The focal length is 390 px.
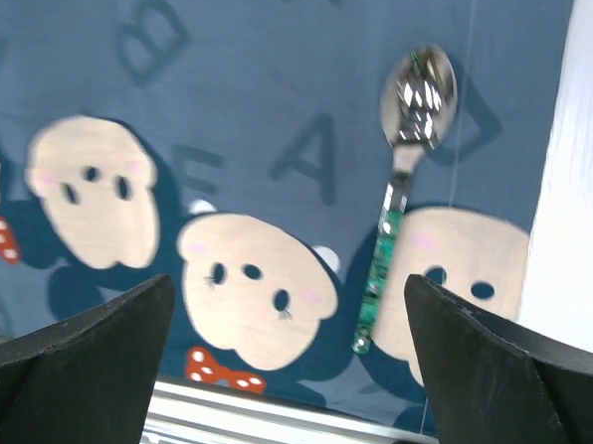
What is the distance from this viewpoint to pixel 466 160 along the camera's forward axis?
24.0 centimetres

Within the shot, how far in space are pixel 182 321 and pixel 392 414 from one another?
191 mm

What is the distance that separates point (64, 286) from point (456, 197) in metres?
0.360

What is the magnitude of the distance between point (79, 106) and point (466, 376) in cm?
33.5

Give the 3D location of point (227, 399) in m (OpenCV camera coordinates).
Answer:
(-0.063, 0.163, 0.352)

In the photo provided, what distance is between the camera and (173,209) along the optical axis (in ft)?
1.024

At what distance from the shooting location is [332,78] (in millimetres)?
251

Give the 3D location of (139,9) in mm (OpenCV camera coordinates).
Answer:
(-112, -152, 278)

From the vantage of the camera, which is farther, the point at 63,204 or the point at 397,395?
the point at 63,204

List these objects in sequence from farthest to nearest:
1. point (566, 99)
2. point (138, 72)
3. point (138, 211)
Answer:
point (138, 211) > point (138, 72) > point (566, 99)

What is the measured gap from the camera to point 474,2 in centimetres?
21.9

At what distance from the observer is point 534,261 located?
9.58 inches

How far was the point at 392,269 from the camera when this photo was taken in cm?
27.2

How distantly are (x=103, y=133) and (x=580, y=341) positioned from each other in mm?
376

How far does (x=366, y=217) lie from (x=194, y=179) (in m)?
0.133

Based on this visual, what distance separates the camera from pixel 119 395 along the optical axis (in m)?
0.102

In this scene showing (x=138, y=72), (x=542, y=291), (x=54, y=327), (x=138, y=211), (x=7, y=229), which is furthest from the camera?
(x=7, y=229)

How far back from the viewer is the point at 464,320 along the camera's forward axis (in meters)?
0.098

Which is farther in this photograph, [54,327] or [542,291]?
[542,291]

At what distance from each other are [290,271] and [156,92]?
0.167 metres

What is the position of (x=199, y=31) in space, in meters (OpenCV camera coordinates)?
(-0.067, -0.132, 0.270)

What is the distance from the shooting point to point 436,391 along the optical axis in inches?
4.61
